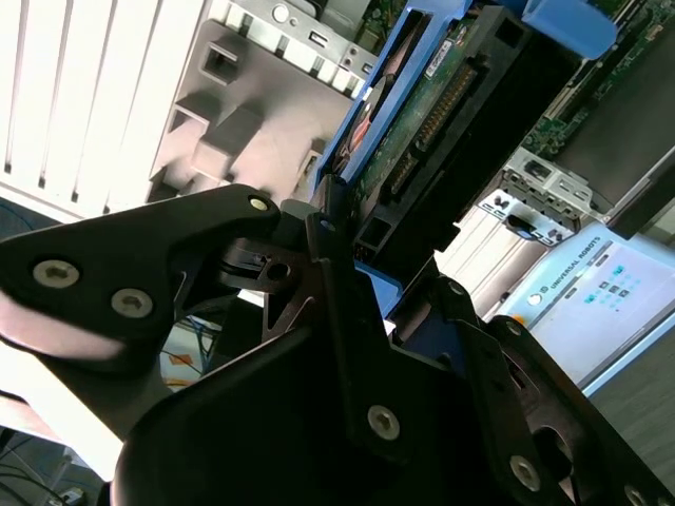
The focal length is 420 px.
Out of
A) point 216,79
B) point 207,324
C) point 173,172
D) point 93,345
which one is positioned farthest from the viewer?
point 207,324

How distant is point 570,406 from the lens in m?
0.100

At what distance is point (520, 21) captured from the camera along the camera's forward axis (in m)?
0.100

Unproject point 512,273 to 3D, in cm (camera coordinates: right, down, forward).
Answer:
(23.1, 3.1, 54.9)

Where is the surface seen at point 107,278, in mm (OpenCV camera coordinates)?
(-39, 5, 71)

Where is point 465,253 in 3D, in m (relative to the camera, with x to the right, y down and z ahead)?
(0.165, 0.004, 0.535)

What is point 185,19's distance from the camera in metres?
0.406

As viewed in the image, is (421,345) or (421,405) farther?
(421,345)

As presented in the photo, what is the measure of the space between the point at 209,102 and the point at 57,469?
2.473 metres

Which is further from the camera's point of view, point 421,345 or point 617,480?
point 421,345

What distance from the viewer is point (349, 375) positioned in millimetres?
72

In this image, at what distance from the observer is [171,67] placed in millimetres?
430

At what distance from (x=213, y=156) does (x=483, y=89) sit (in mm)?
261

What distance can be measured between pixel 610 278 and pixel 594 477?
506mm

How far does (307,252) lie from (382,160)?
0.146ft

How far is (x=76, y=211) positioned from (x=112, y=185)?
0.221 feet

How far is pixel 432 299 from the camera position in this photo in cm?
12.3

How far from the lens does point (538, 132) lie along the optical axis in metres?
0.431

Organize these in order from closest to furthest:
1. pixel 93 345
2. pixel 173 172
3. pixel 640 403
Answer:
pixel 93 345
pixel 173 172
pixel 640 403

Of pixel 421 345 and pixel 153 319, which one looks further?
pixel 421 345

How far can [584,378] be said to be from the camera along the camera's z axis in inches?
23.75

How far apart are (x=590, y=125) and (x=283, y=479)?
0.466 m

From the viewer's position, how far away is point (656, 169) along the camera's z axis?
0.973 feet
